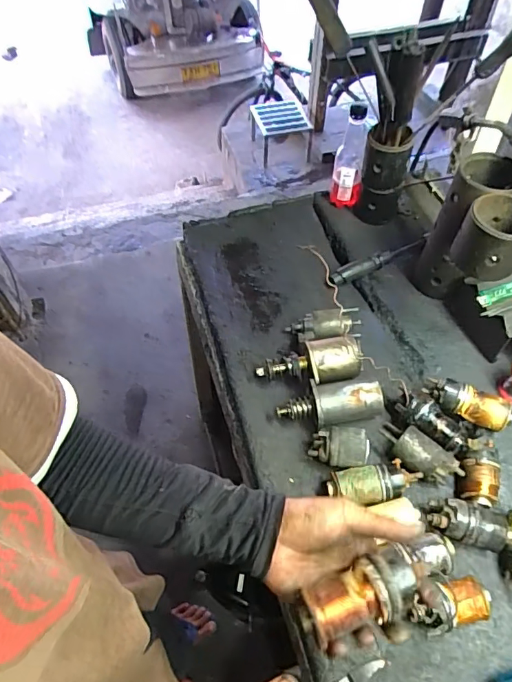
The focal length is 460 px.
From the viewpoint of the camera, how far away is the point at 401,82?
67.0 centimetres

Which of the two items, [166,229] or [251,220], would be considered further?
[166,229]

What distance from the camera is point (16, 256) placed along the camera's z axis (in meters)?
2.548

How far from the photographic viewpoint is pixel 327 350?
69.6cm

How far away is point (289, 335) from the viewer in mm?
773

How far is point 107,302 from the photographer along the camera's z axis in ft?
6.507

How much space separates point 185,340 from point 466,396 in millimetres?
1313

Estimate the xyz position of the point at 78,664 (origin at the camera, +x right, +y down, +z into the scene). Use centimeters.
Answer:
(-13.2, 24.1, 34.1)

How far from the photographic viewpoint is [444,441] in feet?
2.047

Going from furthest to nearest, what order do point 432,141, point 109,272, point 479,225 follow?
point 109,272, point 432,141, point 479,225

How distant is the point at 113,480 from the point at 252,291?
0.518 m

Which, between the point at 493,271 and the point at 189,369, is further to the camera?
the point at 189,369

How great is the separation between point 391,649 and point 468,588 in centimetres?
11.1

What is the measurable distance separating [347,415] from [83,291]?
1.623 metres

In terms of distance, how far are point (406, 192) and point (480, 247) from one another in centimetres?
41.2

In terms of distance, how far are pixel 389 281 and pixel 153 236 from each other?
6.718 ft

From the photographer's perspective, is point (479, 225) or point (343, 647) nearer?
point (343, 647)

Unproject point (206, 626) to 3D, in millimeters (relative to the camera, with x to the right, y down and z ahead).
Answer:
(-135, 775, 1240)

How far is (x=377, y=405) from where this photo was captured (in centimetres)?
65.1

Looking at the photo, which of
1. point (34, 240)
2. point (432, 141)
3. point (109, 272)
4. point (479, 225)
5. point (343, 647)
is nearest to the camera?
point (343, 647)

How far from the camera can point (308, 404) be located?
2.193 feet

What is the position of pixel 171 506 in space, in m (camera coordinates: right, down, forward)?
(-0.074, 0.146, 0.403)

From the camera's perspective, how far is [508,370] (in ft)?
2.360
